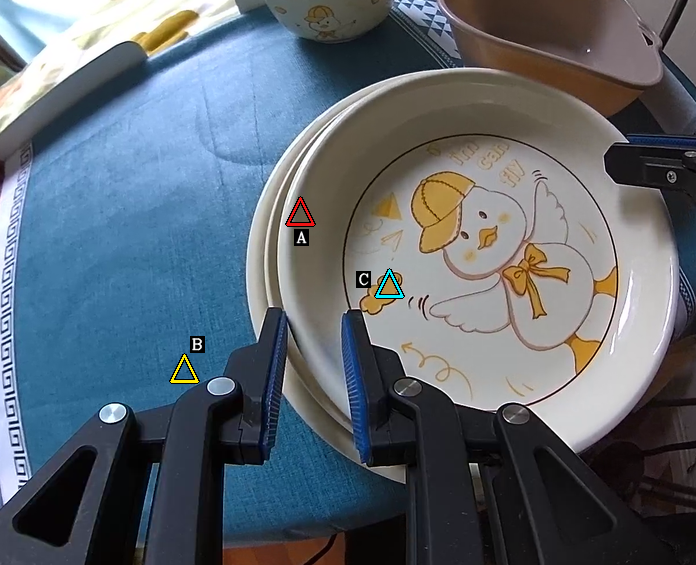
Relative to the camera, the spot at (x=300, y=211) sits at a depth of 139 millimeters.
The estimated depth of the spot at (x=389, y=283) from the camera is 148 millimeters.
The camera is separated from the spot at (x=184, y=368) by 172 millimeters.
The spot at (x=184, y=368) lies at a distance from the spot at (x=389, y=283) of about 115 millimeters.
